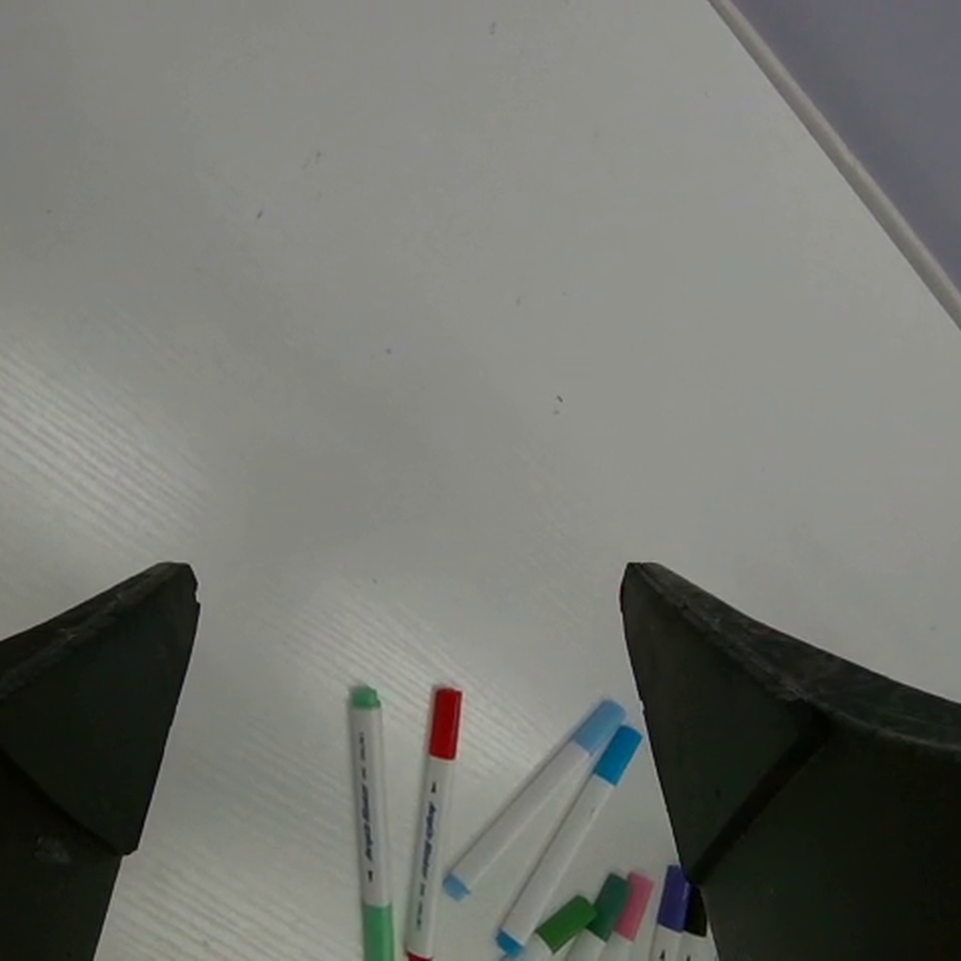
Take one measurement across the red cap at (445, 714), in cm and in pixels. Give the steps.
Physical size: about 3.0 cm
Endpoints: (441, 758), (448, 690)
Apparent size = sqrt((448 - 441)^2 + (758 - 690)^2) = 68 px
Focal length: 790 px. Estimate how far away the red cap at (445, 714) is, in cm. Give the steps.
Depth = focal length * physical size / apparent size = 790 * 3.0 / 68 = 34.9 cm
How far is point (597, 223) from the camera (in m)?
0.419
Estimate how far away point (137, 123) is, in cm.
32.0
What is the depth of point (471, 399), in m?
0.379
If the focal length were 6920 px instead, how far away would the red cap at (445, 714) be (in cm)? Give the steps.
Depth = focal length * physical size / apparent size = 6920 * 3.0 / 68 = 305.3 cm
